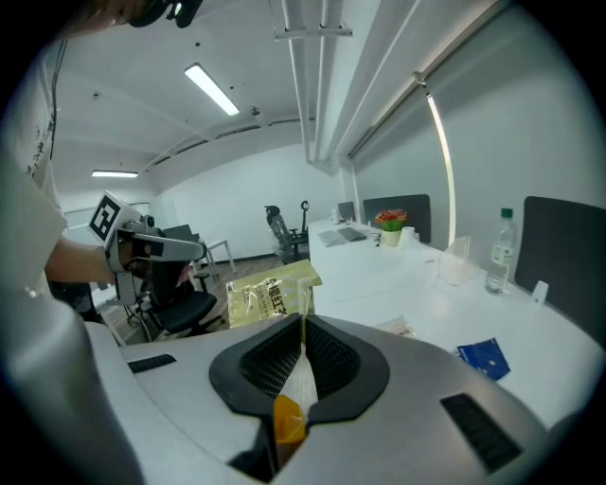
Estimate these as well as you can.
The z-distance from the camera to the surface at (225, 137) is 2.76 meters.
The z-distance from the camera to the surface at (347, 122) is 1.37 meters.
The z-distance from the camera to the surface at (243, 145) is 2.82 meters.
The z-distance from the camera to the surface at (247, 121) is 2.64 meters.
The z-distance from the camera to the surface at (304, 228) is 2.68 meters.
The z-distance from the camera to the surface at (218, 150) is 2.83 meters.
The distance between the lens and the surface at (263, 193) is 3.06 meters.
